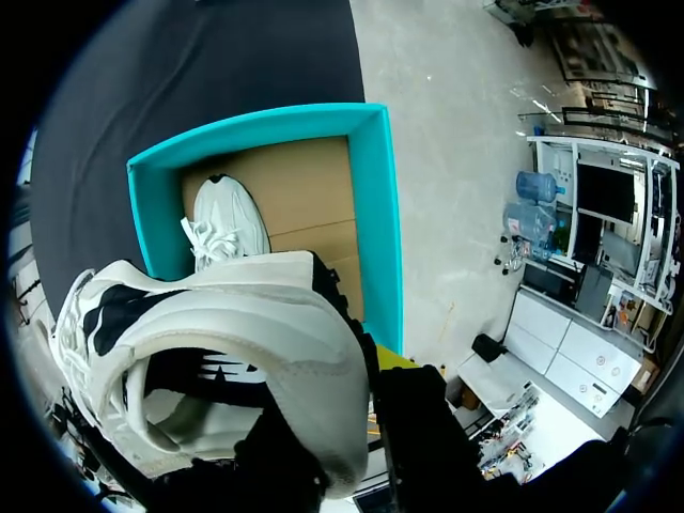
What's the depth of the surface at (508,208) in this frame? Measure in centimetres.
Around 163 centimetres.
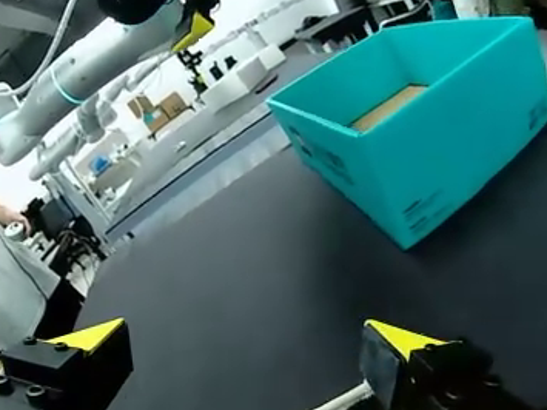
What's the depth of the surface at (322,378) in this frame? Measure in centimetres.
Around 26 centimetres.
